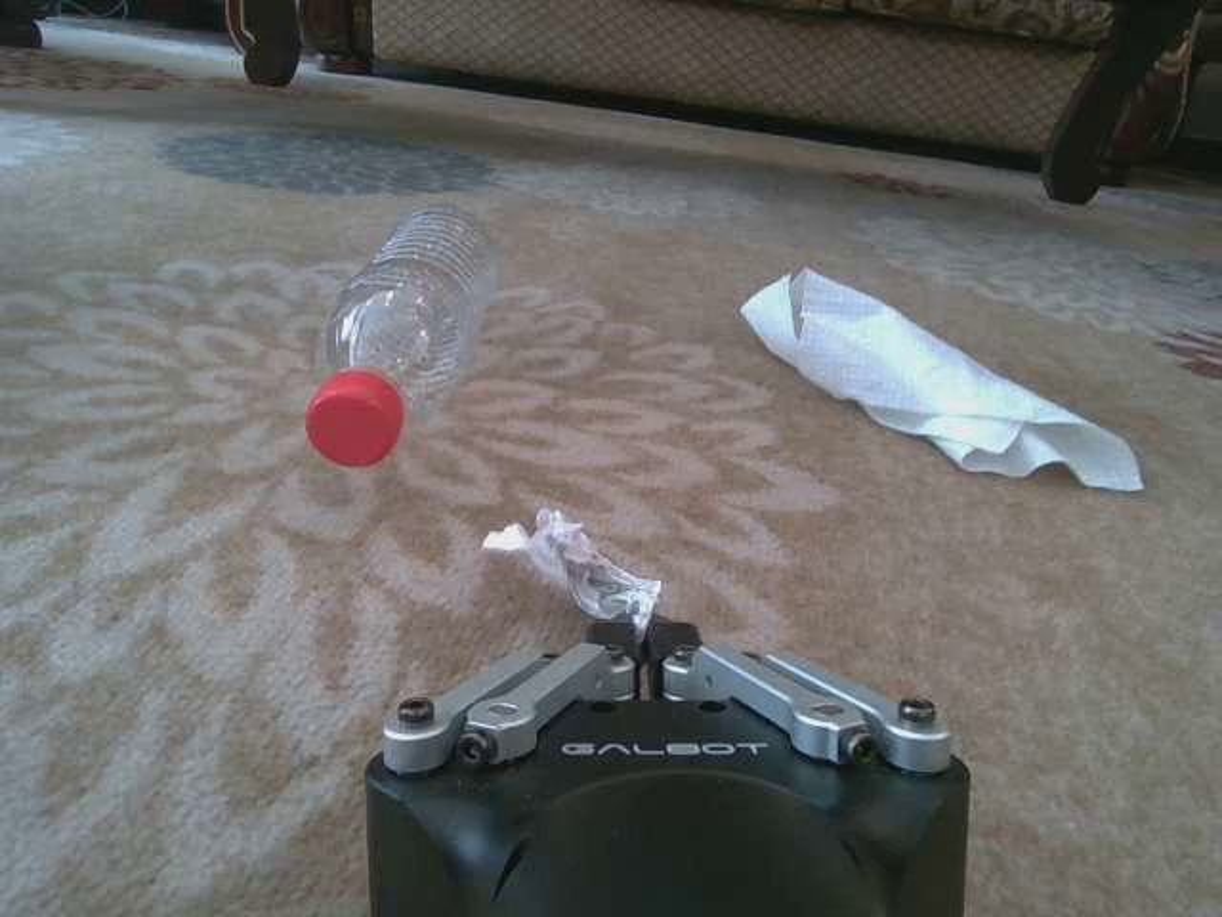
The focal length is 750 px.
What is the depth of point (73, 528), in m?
0.242
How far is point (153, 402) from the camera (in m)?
0.320
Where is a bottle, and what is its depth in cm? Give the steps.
Pixel: (396, 344)
Edges: (344, 287), (452, 384)
Size in pixels = sqrt((452 - 344)**2 + (384 - 287)**2) = 145 px
True size ~ 6.2 cm
Depth = focal length * true size / size in pixels = 750 * 6.2 / 145 = 32.1 cm
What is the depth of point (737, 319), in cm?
50.8
